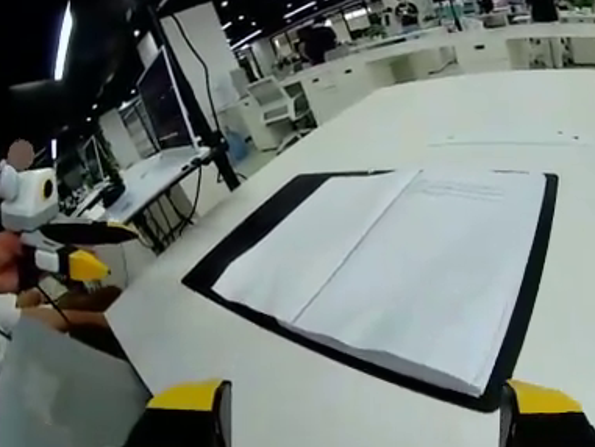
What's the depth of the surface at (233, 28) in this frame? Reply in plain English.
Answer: Estimated at 201.3 in.
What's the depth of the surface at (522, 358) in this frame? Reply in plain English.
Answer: Estimated at 7.1 in.
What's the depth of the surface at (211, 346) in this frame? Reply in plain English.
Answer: Estimated at 13.9 in.
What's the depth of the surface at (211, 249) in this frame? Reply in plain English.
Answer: Estimated at 22.5 in.
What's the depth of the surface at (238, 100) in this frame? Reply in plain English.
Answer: Estimated at 144.9 in.
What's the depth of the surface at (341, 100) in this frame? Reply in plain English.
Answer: Estimated at 108.6 in.
